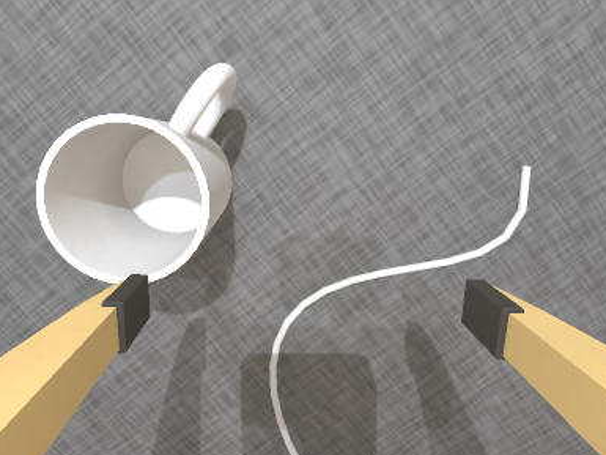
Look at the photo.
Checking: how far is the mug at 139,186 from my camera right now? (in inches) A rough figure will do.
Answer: ~8 in.
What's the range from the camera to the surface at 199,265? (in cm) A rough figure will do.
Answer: ~23 cm.
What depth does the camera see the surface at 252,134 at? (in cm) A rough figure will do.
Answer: ~21 cm.
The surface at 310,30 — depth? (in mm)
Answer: ~203 mm.
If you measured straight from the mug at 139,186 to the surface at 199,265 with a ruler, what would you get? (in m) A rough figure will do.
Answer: ~0.06 m.
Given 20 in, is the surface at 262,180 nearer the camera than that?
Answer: Yes.
